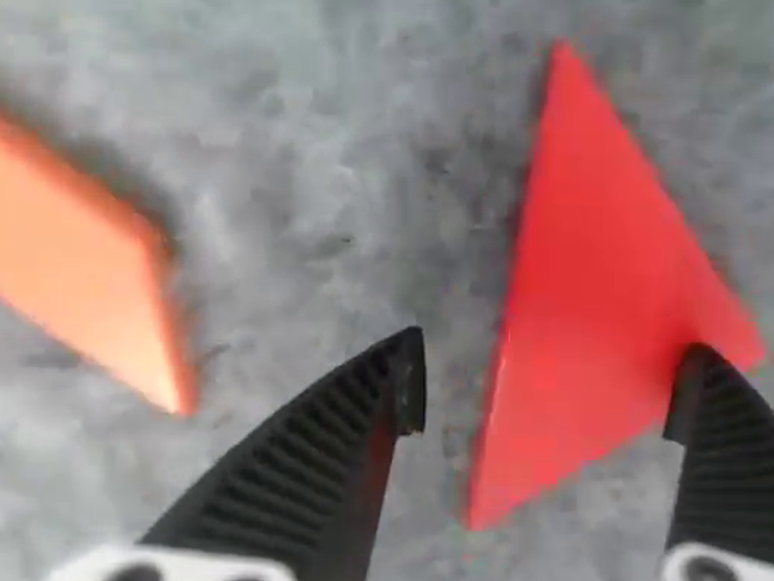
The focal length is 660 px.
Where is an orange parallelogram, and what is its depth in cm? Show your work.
Position in the image: (96, 257)
Edges: (43, 327), (131, 204)
Apparent size = √((131 − 43)² + (327 − 204)²) = 151 px
Real size ≈ 2.8 cm
Depth = focal length × real size / apparent size = 660 × 2.8 / 151 = 12.2 cm
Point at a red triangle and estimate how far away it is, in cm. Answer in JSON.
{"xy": [605, 322], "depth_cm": 12.1}
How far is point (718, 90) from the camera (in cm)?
11.3
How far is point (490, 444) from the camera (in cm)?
13.1
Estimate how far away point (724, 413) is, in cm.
10.2
